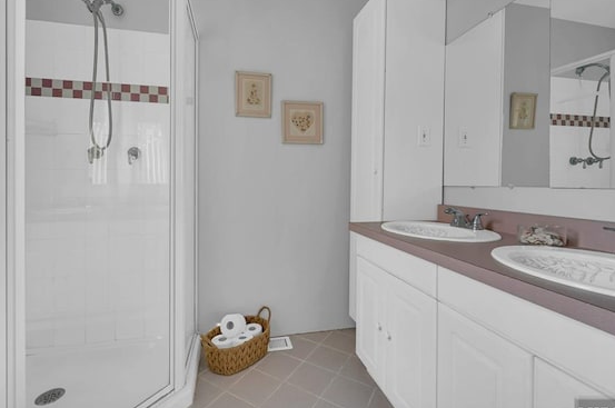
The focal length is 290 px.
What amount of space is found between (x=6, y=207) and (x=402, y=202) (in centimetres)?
170

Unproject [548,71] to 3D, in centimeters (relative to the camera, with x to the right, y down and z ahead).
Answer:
(95, -53, 120)

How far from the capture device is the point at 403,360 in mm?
1177

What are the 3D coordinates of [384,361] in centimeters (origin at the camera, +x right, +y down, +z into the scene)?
(33, 68, 131)

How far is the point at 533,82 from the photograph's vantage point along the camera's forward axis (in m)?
1.27

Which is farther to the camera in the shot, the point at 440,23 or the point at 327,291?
the point at 327,291

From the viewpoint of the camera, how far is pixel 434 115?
68.4 inches

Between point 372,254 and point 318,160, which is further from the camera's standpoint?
point 318,160

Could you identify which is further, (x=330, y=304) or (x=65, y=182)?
(x=330, y=304)

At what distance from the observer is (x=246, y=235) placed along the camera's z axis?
196cm

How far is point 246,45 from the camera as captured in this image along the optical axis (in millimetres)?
1864

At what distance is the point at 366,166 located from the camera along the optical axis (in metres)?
1.83

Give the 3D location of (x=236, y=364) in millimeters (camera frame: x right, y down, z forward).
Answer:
(-409, 899, 1640)

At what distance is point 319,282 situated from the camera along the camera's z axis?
2.10 m

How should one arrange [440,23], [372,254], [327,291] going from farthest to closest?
[327,291], [440,23], [372,254]

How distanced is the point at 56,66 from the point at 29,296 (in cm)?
117

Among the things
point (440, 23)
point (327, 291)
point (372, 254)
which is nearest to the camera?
point (372, 254)

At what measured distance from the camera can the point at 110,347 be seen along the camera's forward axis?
1.64 m

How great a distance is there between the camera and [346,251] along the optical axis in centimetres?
214

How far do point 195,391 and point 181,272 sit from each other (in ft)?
2.06

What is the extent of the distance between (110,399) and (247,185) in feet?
4.26

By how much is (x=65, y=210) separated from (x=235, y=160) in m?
1.00

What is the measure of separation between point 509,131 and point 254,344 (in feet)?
5.73
